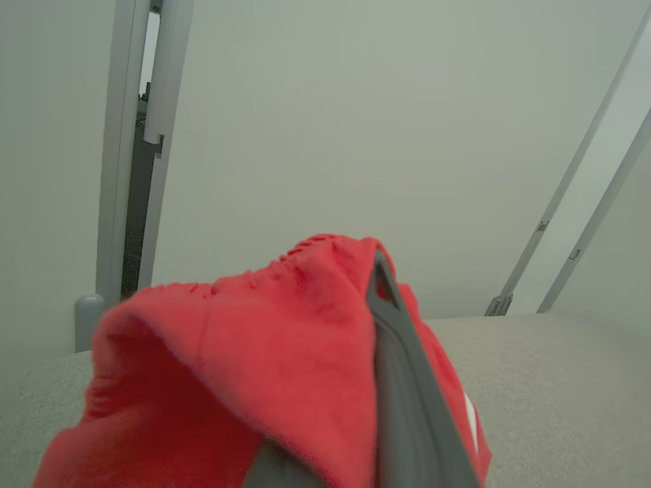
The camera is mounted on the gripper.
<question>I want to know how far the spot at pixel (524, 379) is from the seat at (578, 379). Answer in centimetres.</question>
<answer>About 12.0 cm</answer>
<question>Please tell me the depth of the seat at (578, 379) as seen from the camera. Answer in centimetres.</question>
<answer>About 47.4 cm</answer>
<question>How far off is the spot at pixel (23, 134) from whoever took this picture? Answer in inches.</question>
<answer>About 15.9 in</answer>
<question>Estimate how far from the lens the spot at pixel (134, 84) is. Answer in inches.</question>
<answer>About 16.9 in</answer>
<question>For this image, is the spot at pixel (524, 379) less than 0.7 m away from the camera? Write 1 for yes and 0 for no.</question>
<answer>1</answer>
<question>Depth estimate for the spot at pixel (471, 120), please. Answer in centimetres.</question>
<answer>About 69.0 cm</answer>
